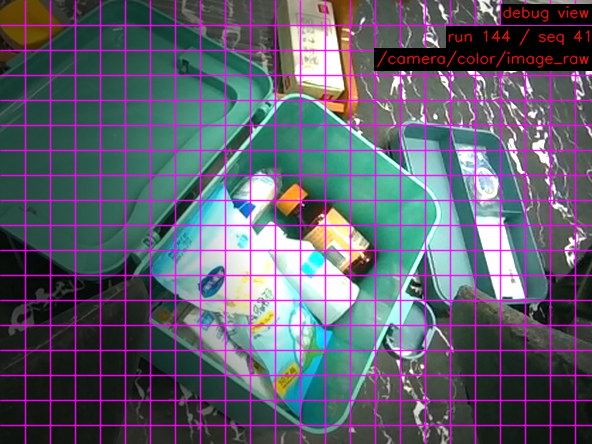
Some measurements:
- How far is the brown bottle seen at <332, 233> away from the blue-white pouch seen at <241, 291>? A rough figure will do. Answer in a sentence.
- The actual distance between the brown bottle seen at <332, 233> and the blue-white pouch seen at <241, 291> is close to 116mm.
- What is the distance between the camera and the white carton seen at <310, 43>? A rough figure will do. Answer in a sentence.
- The white carton seen at <310, 43> is at a depth of 541mm.
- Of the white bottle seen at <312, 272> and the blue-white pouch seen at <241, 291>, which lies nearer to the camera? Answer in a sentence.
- For the white bottle seen at <312, 272> versus the blue-white pouch seen at <241, 291>, closer to the camera is the blue-white pouch.
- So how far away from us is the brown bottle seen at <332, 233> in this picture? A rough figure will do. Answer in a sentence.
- The scene depth at the brown bottle seen at <332, 233> is 455mm.
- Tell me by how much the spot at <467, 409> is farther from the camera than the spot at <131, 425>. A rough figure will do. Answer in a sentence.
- How much farther the spot at <467, 409> is than the spot at <131, 425> from the camera: 114mm.
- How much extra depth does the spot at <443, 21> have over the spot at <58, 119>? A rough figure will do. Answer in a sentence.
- The depth gap between the spot at <58, 119> and the farther spot at <443, 21> is 356mm.
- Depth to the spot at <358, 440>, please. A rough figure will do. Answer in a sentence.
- Looking through the camera, the spot at <358, 440> is about 439mm away.
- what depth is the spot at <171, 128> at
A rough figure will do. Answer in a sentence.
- Seen from the camera, the spot at <171, 128> lies at a depth of 384mm.
